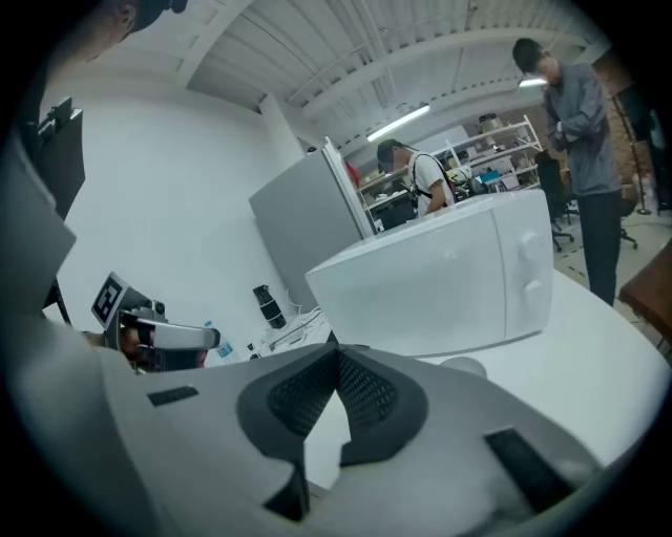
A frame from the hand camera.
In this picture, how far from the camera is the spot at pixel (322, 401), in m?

0.087 m

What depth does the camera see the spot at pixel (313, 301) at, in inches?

33.4 in

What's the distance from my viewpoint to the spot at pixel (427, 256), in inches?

8.7 in

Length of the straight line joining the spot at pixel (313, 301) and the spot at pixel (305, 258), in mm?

241 mm

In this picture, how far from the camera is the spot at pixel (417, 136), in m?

2.366 m

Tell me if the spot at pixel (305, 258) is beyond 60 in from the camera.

No

